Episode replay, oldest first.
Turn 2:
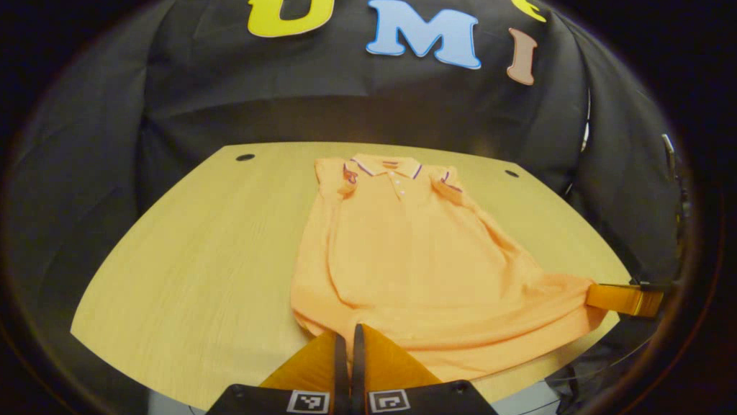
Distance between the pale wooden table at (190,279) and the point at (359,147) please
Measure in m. Approx. 0.635 metres
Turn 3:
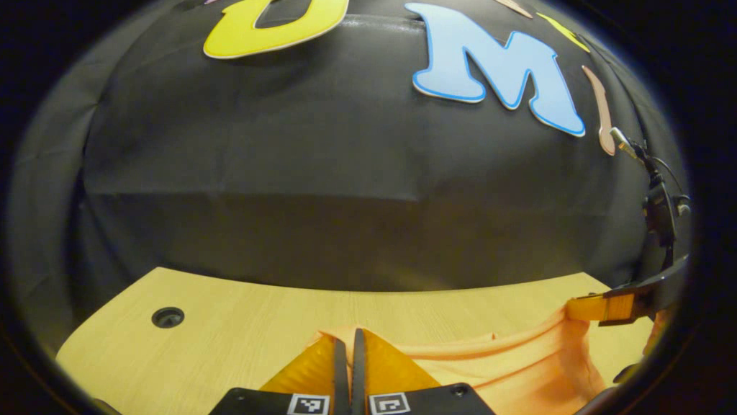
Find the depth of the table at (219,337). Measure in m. Approx. 0.197 metres
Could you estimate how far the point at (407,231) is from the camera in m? Approx. 0.347 metres
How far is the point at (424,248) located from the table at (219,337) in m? Approx. 0.334 metres
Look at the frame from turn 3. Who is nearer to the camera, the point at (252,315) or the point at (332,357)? The point at (332,357)
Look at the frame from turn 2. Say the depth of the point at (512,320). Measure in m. Approx. 0.197 metres
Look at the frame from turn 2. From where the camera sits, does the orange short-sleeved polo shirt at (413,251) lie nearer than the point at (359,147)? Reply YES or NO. YES
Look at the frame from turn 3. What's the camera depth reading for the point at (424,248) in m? Approx. 0.354 metres
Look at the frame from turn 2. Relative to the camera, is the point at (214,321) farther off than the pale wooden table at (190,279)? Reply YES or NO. NO
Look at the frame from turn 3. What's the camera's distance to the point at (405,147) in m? Approx. 0.335 metres
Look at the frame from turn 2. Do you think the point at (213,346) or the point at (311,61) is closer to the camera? The point at (213,346)
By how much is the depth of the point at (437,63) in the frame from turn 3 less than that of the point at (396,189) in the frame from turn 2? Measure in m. 0.171 metres
